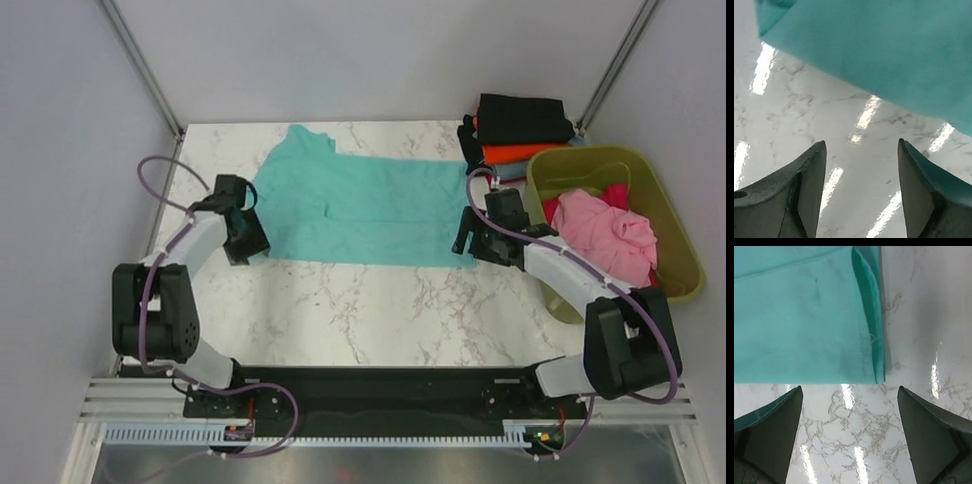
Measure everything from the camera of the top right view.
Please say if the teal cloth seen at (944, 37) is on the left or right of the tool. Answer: Right.
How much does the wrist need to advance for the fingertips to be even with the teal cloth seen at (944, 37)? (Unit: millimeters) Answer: About 60 mm.
